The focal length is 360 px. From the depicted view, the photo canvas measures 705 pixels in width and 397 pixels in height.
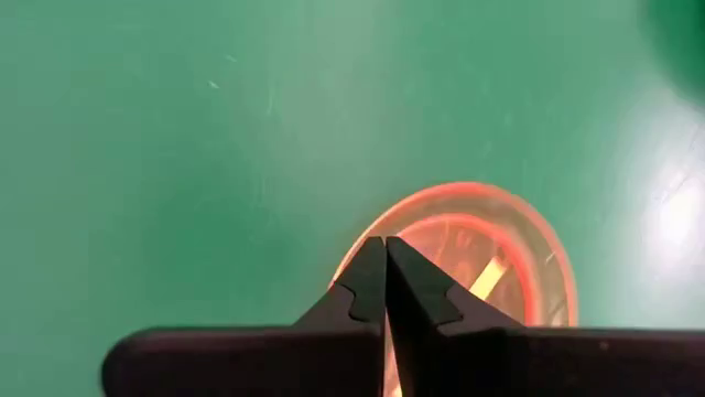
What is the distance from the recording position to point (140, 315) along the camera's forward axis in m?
0.158

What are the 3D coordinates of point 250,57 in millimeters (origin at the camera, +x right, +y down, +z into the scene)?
(-48, -68, 171)

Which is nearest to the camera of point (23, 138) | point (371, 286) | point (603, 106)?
point (371, 286)

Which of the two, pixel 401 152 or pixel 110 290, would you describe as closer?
pixel 110 290

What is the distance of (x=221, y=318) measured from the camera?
16.8cm

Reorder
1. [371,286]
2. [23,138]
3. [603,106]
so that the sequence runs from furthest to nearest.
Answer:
[603,106] > [23,138] > [371,286]

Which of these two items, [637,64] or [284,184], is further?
[637,64]

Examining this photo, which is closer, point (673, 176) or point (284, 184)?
point (284, 184)

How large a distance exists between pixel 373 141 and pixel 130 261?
0.419 feet

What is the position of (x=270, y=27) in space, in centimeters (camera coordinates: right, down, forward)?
(-3.9, -8.4, 17.4)

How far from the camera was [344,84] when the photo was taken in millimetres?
184

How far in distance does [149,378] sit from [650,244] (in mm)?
314

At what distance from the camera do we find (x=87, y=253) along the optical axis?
0.500 ft

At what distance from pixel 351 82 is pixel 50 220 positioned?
14.9cm

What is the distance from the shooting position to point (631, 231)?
24.4cm

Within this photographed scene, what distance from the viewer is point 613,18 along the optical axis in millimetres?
237

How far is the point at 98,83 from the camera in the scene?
0.501ft

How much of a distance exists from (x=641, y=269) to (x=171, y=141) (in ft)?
1.003

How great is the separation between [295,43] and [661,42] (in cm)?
25.9

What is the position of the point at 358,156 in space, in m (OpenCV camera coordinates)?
(0.004, -0.023, 0.187)

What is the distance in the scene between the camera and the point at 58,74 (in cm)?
14.9

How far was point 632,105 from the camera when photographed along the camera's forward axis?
243mm

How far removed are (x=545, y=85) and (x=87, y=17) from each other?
0.244 metres
